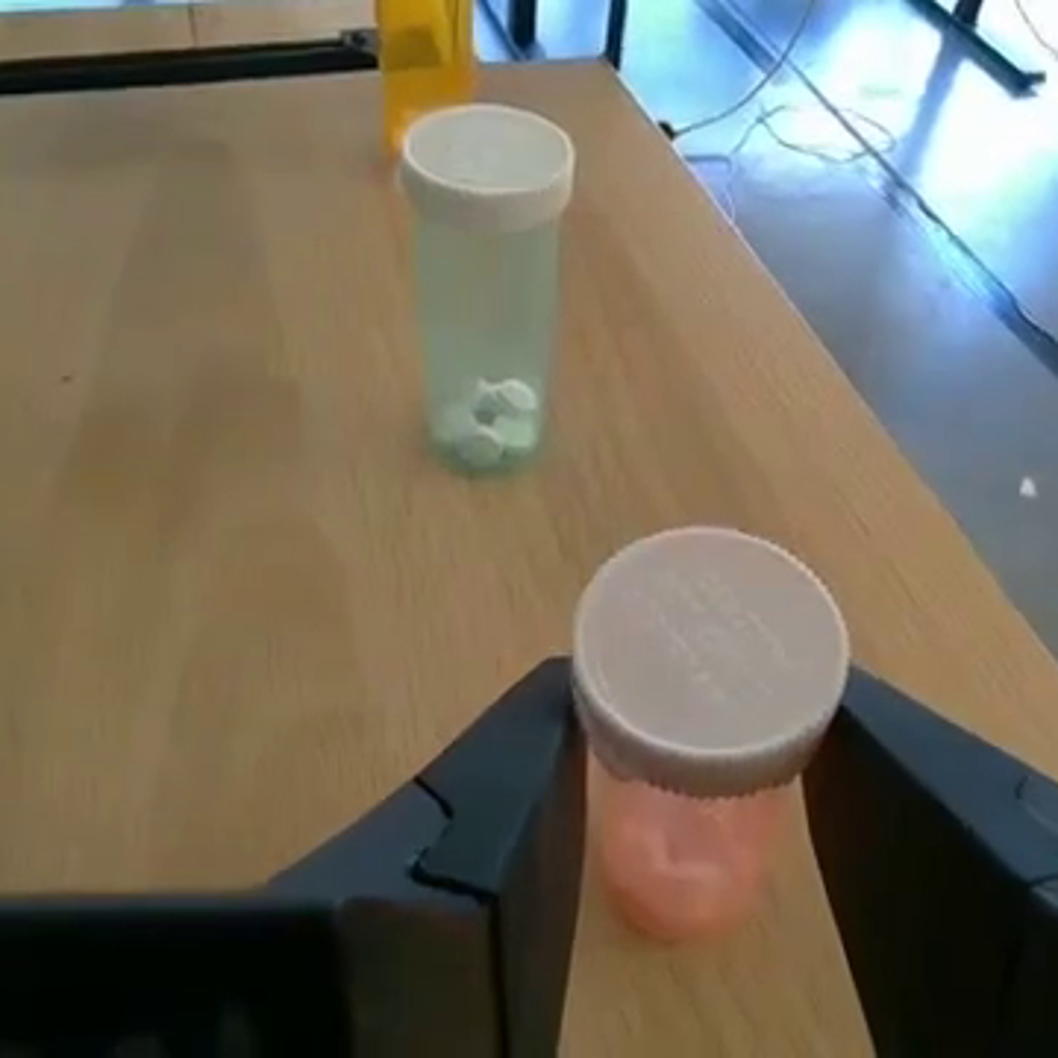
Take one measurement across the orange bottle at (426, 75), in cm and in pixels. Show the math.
Physical size: about 2.3 cm
Opposite edges: (383, 78), (474, 72)
Size in the image = sqrt((474 - 383)^2 + (78 - 72)^2) = 91 px
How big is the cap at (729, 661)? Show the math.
Physical size: about 2.4 cm
Opposite edges: (574, 661), (847, 661)
Size in the image = 847 - 574 = 273 px
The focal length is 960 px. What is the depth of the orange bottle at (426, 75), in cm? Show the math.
Distance from the camera = focal length * physical size / size in the image = 960 * 2.3 / 91 = 24.3 cm
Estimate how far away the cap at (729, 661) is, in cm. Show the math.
Distance from the camera = focal length * physical size / size in the image = 960 * 2.4 / 273 = 8.4 cm
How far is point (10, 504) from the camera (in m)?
0.17
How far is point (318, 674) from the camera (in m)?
0.15
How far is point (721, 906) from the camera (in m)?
0.13
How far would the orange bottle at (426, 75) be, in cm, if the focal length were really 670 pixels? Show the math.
Distance from the camera = focal length * physical size / size in the image = 670 * 2.3 / 91 = 16.9 cm
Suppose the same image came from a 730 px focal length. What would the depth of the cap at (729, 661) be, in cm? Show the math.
Distance from the camera = focal length * physical size / size in the image = 730 * 2.4 / 273 = 6.4 cm
